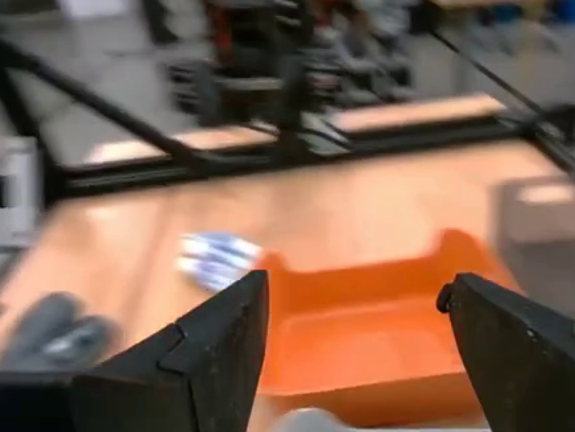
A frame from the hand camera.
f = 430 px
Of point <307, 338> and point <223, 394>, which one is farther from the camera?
point <307, 338>

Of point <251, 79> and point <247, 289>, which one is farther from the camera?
point <251, 79>

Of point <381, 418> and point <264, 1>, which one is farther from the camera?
point <264, 1>

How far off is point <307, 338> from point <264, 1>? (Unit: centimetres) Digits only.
37.1

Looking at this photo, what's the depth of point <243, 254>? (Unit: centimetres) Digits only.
57.7

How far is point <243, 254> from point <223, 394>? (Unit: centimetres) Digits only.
50.9

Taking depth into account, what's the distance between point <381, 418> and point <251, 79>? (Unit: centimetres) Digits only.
36.0

